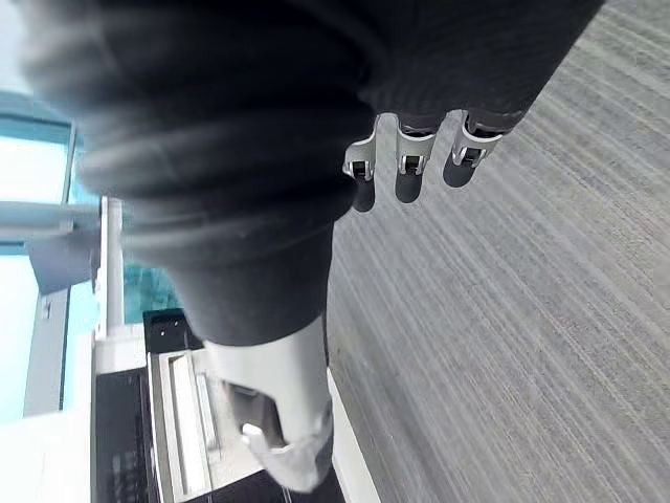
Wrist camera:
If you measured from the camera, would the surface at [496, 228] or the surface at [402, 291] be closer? surface at [496, 228]
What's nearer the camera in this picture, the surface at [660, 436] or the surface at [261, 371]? surface at [261, 371]
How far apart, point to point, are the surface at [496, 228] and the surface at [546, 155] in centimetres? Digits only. 14.5
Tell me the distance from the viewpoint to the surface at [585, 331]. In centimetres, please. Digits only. 51.9
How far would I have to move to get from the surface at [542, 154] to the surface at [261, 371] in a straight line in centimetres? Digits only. 63.0
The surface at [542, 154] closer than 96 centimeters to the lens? yes
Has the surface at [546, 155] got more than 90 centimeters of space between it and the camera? no
